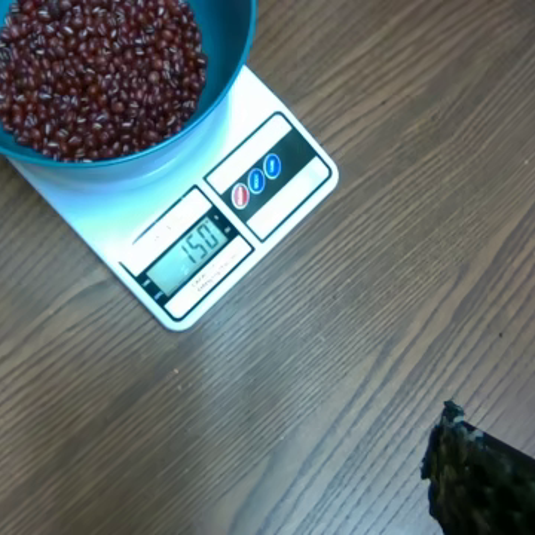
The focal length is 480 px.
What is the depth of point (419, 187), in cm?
33.3
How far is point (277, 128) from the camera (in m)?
0.308
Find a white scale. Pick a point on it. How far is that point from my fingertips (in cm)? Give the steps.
Where the fingertips would meet: at (199, 440), depth ≈ 9.5 cm
White scale: at (180, 214), depth ≈ 29.8 cm
Forward = object depth - fingertip depth = 29.8 - 9.5 = 20.3 cm
Right of the fingertips ≈ -1.4 cm
Down from the fingertips ≈ -6.7 cm
Distance = √(forward² + right² + down²) = √(20.3² + (-1.4)² + (-6.7)²) = 21.4 cm
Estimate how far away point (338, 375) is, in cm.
31.5
